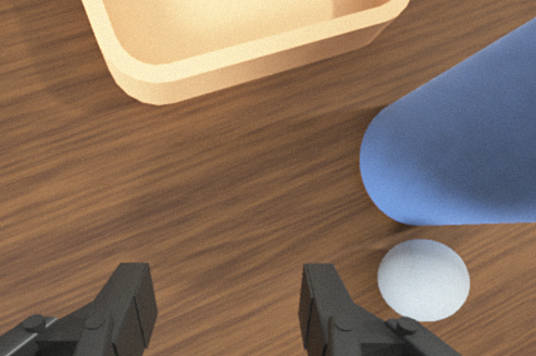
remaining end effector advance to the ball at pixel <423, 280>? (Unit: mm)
41 mm

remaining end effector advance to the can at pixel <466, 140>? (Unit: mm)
36 mm

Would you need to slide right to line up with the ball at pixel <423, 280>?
Yes

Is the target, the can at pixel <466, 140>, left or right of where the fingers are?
Right

